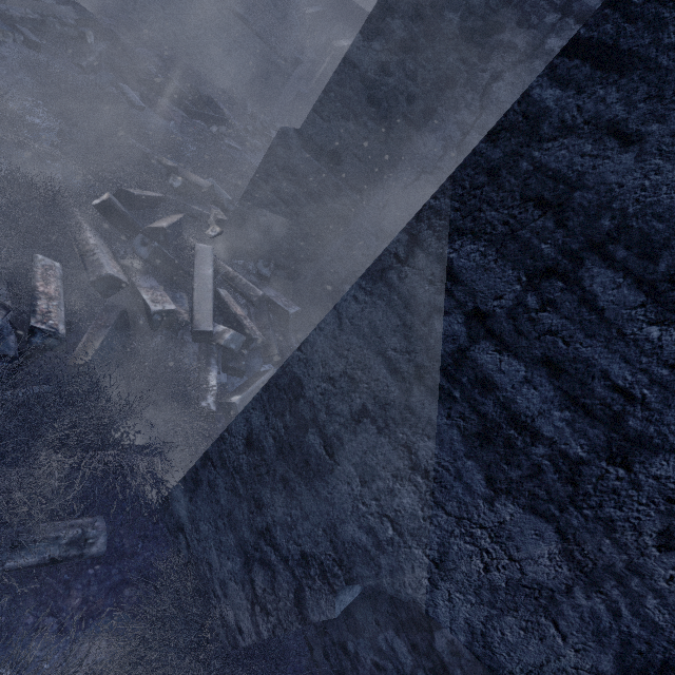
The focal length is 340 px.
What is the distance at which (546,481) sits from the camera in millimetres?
1113

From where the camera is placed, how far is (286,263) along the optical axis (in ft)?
17.3

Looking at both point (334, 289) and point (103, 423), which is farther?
point (334, 289)

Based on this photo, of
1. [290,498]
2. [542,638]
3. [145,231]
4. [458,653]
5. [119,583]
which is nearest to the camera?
[542,638]

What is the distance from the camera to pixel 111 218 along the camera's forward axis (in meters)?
3.87

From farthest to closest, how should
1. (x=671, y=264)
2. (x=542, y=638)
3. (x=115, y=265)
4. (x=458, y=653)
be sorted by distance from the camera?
(x=115, y=265)
(x=458, y=653)
(x=542, y=638)
(x=671, y=264)

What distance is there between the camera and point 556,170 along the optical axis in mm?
1130

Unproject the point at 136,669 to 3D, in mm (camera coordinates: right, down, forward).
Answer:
(-1119, 1847, 1879)

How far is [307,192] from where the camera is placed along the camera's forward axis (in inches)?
187

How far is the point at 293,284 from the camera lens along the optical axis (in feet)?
17.7

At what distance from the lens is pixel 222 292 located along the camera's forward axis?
4336 mm

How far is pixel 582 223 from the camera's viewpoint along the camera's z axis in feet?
3.55

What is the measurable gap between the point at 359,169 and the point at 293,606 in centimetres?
463

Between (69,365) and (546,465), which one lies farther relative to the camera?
(69,365)

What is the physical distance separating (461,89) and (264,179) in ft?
8.83

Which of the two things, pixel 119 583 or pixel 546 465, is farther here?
pixel 119 583

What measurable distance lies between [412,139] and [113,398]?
14.0ft

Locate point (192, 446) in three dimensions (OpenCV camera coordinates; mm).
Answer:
(-1214, 914, 2826)

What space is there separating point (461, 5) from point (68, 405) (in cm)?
537

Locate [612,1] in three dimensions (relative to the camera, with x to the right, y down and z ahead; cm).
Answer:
(86, -105, 106)

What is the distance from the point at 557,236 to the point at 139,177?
6.11 m

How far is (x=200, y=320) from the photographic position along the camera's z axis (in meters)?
3.79

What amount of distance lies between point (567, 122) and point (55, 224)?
4.38 meters
